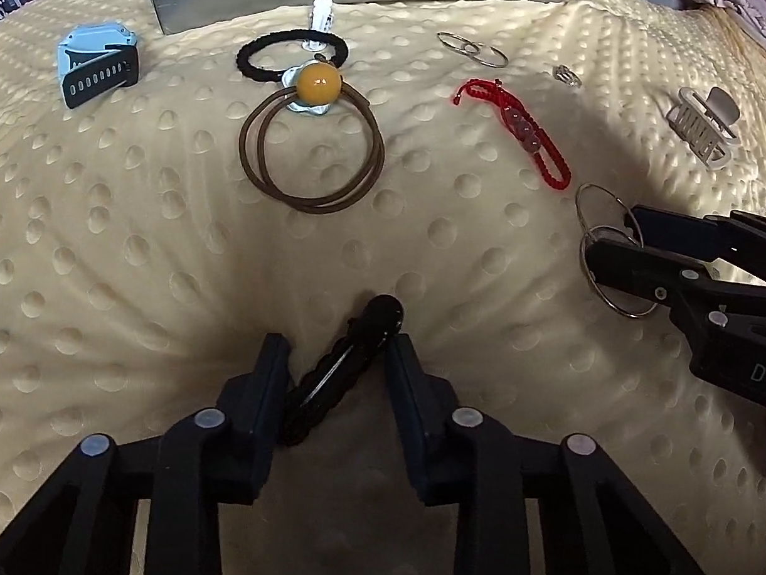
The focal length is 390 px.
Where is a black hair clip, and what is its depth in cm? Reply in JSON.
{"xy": [344, 364], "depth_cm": 10.3}
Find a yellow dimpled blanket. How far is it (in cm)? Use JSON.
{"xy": [93, 282], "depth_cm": 11.2}
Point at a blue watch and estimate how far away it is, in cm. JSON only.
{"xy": [99, 72], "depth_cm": 14.8}
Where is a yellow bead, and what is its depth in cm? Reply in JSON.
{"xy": [319, 84], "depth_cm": 14.1}
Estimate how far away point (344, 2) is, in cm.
23.3
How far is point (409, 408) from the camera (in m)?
0.081
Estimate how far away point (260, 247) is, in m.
0.123
